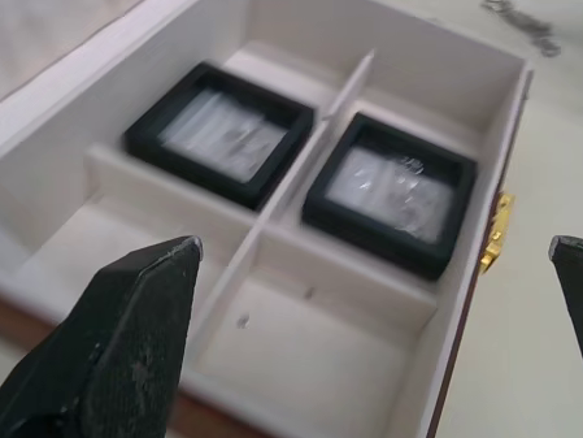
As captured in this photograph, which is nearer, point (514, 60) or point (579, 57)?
point (514, 60)

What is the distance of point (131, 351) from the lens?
7.0cm

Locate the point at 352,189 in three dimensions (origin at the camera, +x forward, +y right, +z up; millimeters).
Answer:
(247, 30, 15)

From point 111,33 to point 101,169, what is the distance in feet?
0.201

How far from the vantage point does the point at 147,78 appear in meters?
0.230

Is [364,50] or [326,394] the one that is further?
[364,50]

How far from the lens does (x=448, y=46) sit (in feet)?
0.880

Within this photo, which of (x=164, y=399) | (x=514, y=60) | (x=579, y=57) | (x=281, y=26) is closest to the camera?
(x=164, y=399)

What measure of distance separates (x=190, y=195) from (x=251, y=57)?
122 mm

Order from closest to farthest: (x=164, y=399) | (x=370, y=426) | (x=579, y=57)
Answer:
(x=164, y=399), (x=370, y=426), (x=579, y=57)

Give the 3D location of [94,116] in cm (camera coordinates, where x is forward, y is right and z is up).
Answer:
(20.9, -7.8, 4.1)

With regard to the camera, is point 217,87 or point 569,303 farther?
point 217,87

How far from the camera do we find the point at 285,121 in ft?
0.859

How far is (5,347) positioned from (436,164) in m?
0.203

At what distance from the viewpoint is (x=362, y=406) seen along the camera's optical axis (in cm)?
18.7

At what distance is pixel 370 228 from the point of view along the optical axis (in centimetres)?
21.8

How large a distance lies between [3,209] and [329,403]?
13.3 cm

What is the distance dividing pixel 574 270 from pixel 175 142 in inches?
7.81

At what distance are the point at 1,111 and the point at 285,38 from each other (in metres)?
0.167

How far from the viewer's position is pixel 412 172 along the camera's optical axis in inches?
10.14

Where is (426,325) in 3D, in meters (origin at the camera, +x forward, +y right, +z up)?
(0.196, 0.052, -0.041)

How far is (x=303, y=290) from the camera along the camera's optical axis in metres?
0.214

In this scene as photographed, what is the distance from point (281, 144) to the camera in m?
0.243
